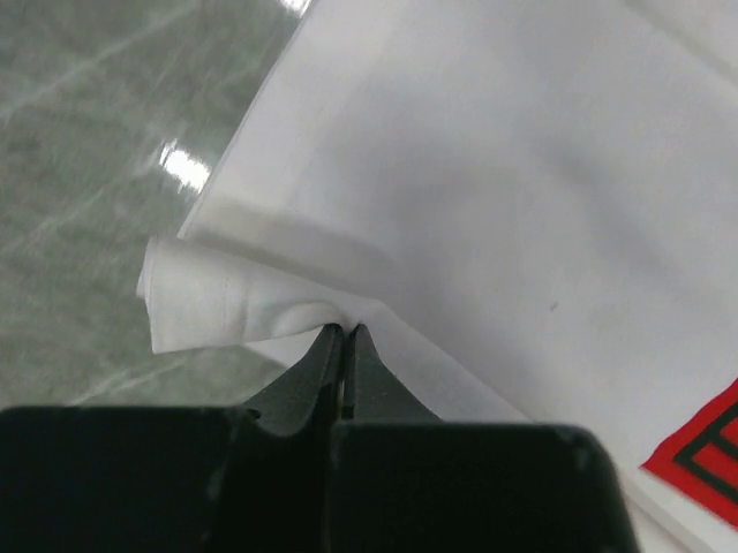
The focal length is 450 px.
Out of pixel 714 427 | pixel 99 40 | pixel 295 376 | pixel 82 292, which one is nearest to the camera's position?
pixel 295 376

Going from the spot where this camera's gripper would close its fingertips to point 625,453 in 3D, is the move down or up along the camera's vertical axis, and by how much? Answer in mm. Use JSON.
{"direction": "down", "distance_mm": 61}

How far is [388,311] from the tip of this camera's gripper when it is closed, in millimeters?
30

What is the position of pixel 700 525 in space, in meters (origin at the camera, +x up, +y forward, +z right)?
(-0.120, 0.217, 0.162)

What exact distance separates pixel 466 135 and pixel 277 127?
0.213 ft

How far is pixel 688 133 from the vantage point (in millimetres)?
156

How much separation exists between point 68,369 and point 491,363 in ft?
0.572

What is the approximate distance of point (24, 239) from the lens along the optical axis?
0.544ft

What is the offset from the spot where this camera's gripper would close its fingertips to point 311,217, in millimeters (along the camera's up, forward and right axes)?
(40, 15, -14)

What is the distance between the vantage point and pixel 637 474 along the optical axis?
208 millimetres

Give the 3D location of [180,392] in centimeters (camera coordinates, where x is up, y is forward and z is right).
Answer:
(-4.7, 18.9, -7.8)

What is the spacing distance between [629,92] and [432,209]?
0.250ft

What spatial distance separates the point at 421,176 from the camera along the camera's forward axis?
160 mm

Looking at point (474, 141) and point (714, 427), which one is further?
point (714, 427)

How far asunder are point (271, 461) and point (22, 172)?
16.8 cm

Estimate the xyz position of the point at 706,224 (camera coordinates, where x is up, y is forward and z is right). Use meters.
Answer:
(0.021, 0.167, 0.127)

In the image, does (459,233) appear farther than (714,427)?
No

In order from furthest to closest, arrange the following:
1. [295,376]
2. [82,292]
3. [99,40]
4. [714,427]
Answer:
[714,427] → [82,292] → [99,40] → [295,376]

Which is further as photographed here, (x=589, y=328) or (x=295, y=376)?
(x=589, y=328)

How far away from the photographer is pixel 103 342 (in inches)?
7.10

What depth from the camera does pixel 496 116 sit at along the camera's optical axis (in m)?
0.153

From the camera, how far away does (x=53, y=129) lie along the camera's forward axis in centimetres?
15.3

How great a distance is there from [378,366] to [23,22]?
0.511 feet

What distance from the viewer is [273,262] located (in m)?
0.170

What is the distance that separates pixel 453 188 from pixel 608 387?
0.110 meters

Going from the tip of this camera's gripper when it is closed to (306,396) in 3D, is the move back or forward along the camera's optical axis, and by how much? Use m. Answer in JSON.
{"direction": "back", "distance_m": 0.063}

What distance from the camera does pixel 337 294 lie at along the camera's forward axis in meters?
0.165
